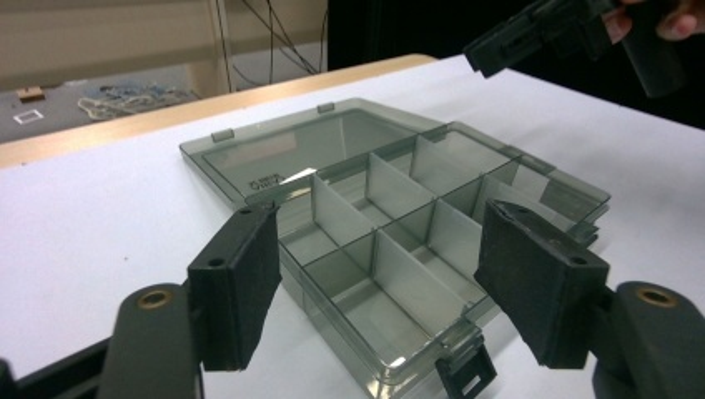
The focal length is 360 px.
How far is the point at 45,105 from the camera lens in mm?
1841

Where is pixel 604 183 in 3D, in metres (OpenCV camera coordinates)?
(0.225, -0.015, 0.320)

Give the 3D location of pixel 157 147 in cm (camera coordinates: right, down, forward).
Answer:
(-17.8, -4.8, 32.7)

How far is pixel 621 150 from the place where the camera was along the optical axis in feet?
1.222

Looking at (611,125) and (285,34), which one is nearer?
(611,125)

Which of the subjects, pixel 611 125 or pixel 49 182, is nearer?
pixel 49 182

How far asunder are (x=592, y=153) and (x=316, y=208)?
0.977 feet

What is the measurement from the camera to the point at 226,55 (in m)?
1.531

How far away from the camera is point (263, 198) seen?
0.218 m

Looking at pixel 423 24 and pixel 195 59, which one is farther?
pixel 195 59

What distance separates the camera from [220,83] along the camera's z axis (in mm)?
1648

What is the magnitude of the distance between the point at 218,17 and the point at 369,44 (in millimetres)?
620

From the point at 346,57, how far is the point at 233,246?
4.848 feet

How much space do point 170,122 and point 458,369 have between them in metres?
0.394

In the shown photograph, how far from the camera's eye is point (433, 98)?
45.1 centimetres

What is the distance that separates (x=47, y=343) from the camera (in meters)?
0.176

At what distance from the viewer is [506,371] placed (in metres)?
0.179
